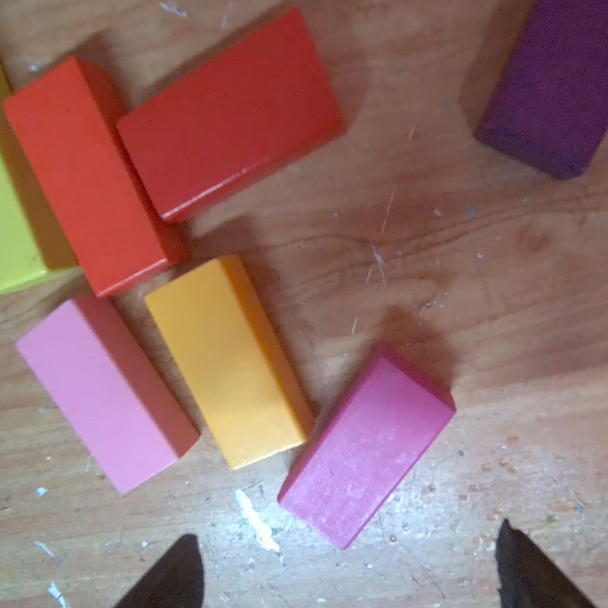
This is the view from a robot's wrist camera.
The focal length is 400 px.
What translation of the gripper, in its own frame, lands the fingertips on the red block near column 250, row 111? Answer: Left: 0.029 m, then up: 0.089 m, then forward: 0.061 m.
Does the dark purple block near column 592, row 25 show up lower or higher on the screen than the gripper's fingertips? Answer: Higher.
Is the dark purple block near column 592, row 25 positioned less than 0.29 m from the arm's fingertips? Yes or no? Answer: Yes.
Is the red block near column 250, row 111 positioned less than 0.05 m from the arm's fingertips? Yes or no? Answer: No.
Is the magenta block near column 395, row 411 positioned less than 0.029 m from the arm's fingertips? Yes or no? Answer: No.
